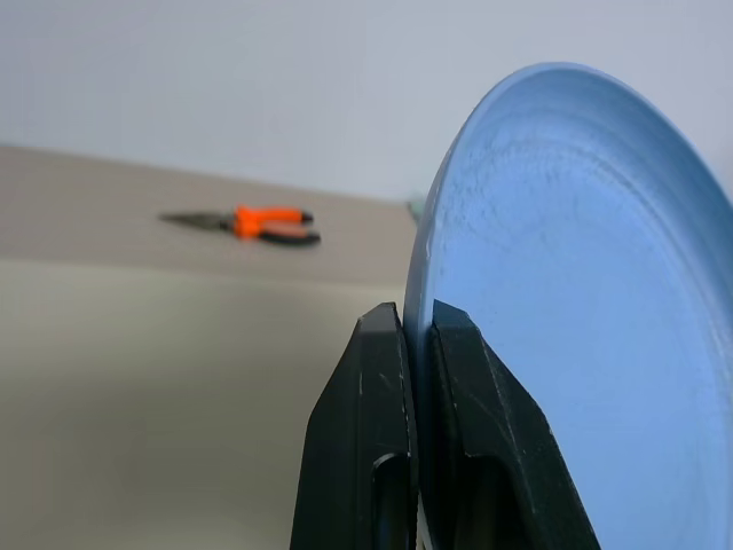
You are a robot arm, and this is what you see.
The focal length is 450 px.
camera to the spot at (635, 118) distance pls
[cm] Reply in plain English.
Looks like 17.4 cm.

In three-dimensional space, how far apart are the spot at (485, 392) and the spot at (635, 118)? [cm] Reply in plain English.
I'd say 15.9 cm.

Estimate the camera's range to the spot at (605, 79). [cm] Reply in plain English.
16.0 cm.

